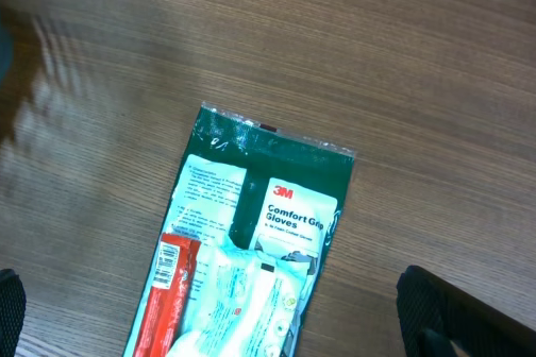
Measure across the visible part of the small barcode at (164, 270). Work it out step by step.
Physical size ≈ 3.2 cm
Edges: (161, 288), (170, 244)
Size in pixels = √((170 - 161)² + (288 - 244)²) = 45 px
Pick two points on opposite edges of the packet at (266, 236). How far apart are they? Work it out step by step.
Physical size ≈ 13.4 cm
Edges: (169, 204), (326, 256)
Size in pixels = √((326 - 169)² + (256 - 204)²) = 165 px
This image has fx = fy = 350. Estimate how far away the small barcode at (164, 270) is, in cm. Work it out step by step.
Depth = focal length × physical size / size in pixels = 350 × 3.2 / 45 = 24.9 cm
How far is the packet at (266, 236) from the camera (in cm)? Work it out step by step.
Depth = focal length × physical size / size in pixels = 350 × 13.4 / 165 = 28.4 cm
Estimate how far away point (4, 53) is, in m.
0.291
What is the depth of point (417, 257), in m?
0.291
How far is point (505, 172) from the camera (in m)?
0.306
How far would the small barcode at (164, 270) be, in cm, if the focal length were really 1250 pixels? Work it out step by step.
Depth = focal length × physical size / size in pixels = 1250 × 3.2 / 45 = 88.9 cm
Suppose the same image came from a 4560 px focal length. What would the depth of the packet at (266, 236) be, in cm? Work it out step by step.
Depth = focal length × physical size / size in pixels = 4560 × 13.4 / 165 = 370.3 cm
